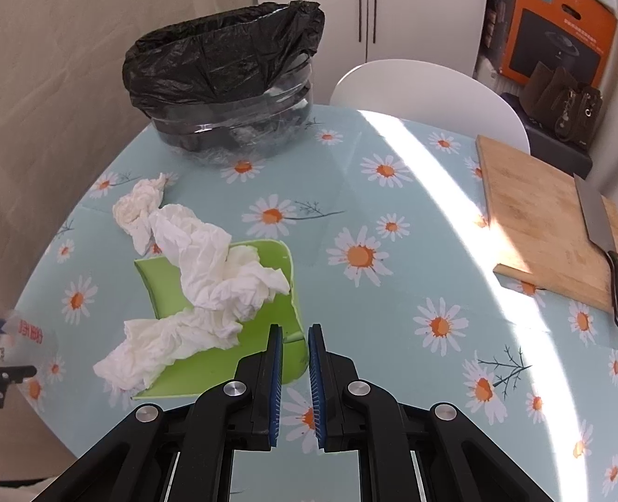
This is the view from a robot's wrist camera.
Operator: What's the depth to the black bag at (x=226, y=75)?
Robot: The depth is 9.3 inches.
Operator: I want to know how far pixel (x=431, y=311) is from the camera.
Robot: Approximately 9.6 inches.
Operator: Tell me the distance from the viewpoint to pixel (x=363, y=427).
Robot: The camera is 2.5 inches from pixel (x=363, y=427).
